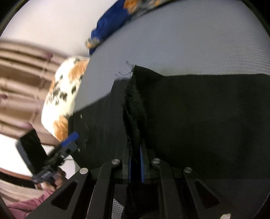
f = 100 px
Question: Can you tell me whether the spot at x=153, y=145 or the spot at x=190, y=141 is closer to the camera?
Answer: The spot at x=190, y=141

Question: Is the pants near x=202, y=109 in front of the spot at x=108, y=106, as seen from the camera?
Answer: Yes

Question: Would the spot at x=118, y=94 be more than 50 centimeters from the camera in this shot?
Answer: No

Question: Work out how far the spot at x=183, y=99 is from the camera's viewpoint.
Answer: 11.6 centimeters

Question: In this picture, how far from the camera is the spot at x=166, y=108?
Answer: 12.8 centimeters

Question: the depth at the spot at x=182, y=105?
Answer: 11.6 centimeters

